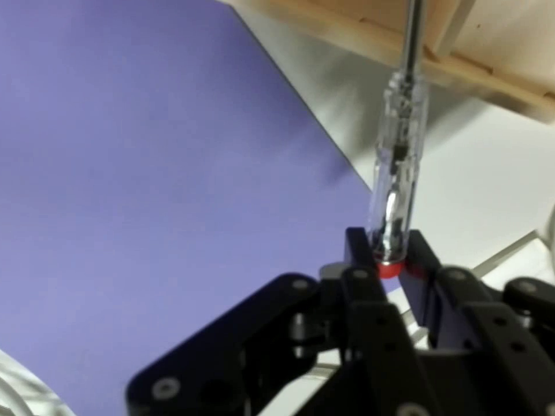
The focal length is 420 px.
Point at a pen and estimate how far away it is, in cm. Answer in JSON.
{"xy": [397, 156], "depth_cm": 14.5}
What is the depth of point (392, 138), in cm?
14.5
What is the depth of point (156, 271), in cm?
24.8
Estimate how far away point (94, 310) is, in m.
0.264
